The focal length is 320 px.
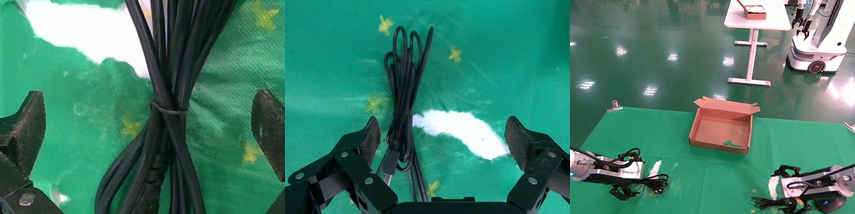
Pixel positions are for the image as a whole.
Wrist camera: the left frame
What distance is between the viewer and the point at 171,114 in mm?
135

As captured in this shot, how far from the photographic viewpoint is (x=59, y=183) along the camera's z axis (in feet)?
0.670

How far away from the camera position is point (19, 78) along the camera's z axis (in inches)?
7.88

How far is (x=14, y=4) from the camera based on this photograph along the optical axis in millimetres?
189

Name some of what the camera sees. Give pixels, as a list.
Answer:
- power cord [175,50]

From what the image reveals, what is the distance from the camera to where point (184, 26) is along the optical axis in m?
0.123

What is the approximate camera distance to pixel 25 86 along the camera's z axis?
0.200m

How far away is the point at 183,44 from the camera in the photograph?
0.415ft

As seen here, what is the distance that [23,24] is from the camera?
7.50 inches
